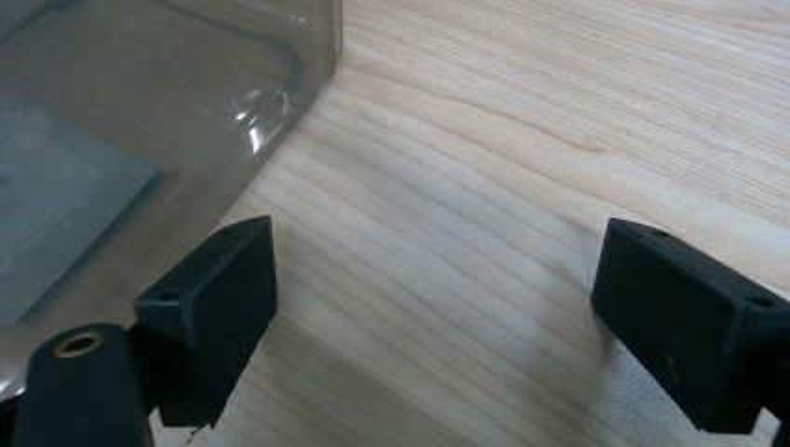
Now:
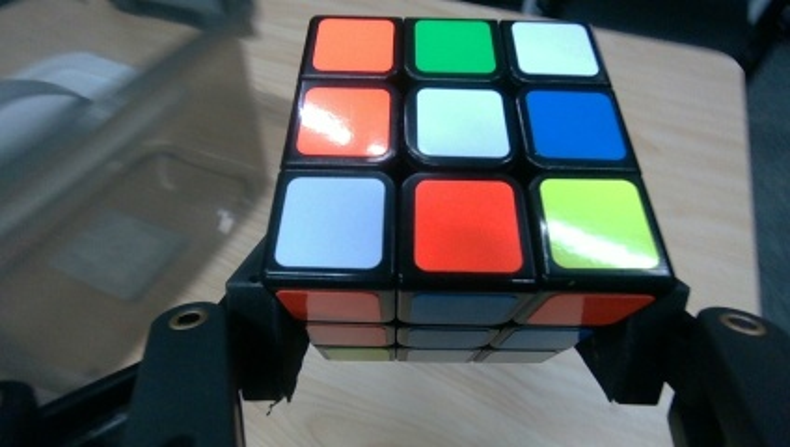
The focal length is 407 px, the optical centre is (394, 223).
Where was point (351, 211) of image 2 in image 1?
out of view
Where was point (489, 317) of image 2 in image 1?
out of view
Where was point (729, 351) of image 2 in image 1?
on the gripper
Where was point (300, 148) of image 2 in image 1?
out of view
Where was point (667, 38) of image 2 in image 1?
out of view
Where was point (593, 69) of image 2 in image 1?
out of view
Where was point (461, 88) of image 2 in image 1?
out of view
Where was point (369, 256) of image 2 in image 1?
out of view
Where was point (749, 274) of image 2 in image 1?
out of view
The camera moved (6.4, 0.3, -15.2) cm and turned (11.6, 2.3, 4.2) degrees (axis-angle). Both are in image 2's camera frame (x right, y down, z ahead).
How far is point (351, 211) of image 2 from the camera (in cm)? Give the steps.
Match in image 1: out of view, so can't triangulate
Depth by eye ~ 6.5 cm
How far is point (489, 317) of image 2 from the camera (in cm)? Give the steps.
Match in image 1: out of view, so can't triangulate
Depth by eye ~ 7.1 cm
